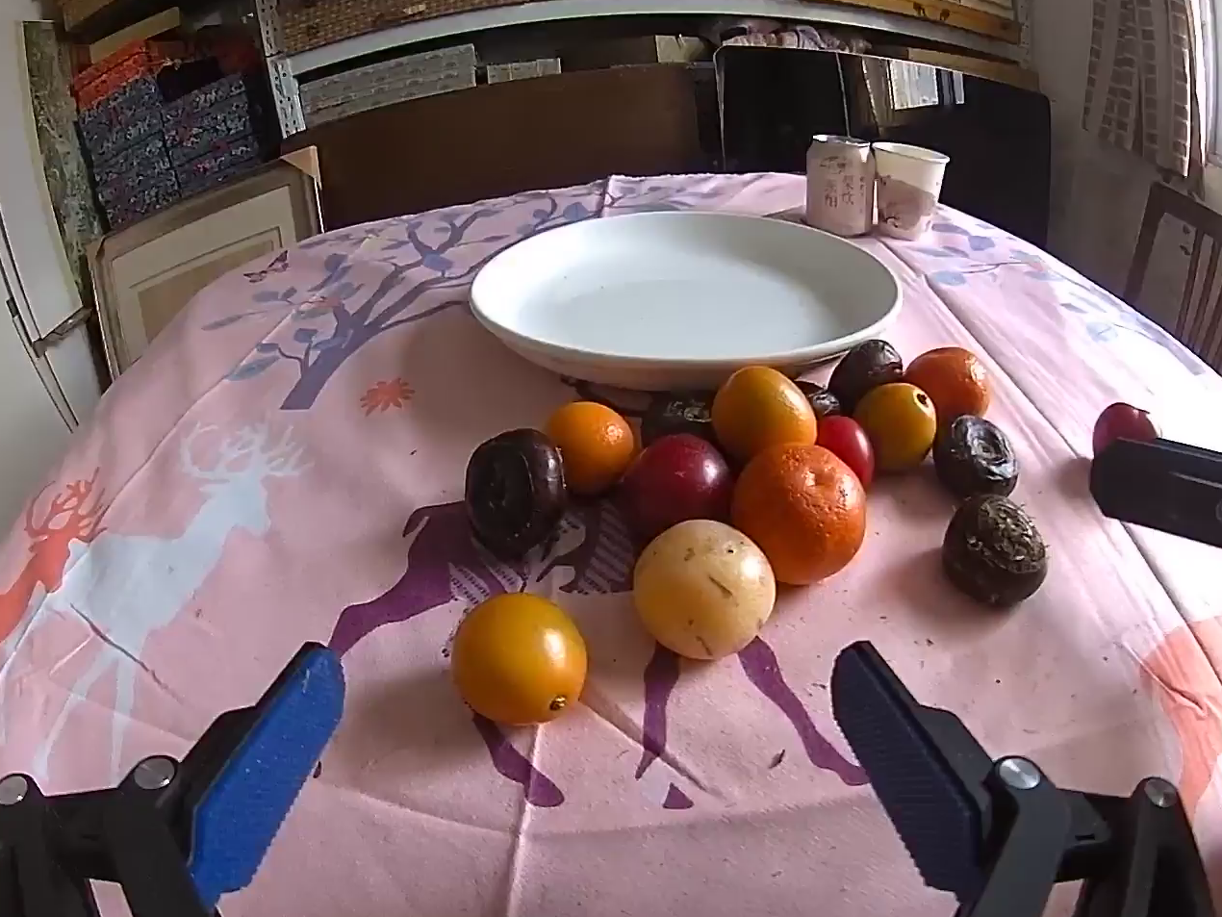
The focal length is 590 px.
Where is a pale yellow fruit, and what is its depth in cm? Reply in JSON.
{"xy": [702, 589], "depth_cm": 15.8}
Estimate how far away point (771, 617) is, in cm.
18.3
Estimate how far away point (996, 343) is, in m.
0.300
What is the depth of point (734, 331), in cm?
32.1
